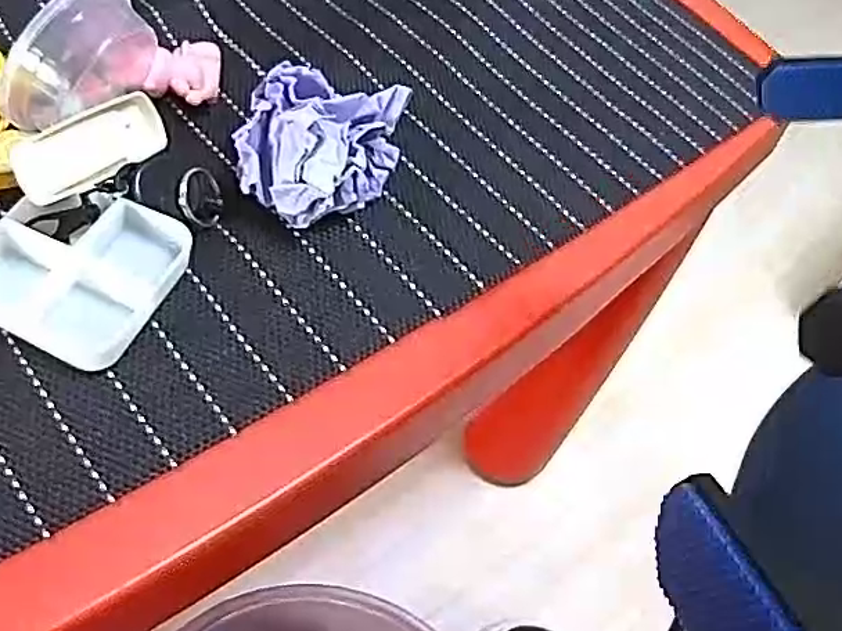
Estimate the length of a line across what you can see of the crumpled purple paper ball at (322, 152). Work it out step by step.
Actual size: about 5.8 cm
Opposite edges: (234, 132), (395, 169)
Size in pixels = sqrt((395 - 234)^2 + (169 - 132)^2) = 165 px
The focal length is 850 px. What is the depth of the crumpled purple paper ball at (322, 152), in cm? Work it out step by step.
Depth = focal length * actual size / size in pixels = 850 * 5.8 / 165 = 29.9 cm
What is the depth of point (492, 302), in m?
0.284
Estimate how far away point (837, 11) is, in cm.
171.2
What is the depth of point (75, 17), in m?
0.259
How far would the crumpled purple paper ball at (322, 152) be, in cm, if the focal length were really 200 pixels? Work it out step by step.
Depth = focal length * actual size / size in pixels = 200 * 5.8 / 165 = 7.0 cm
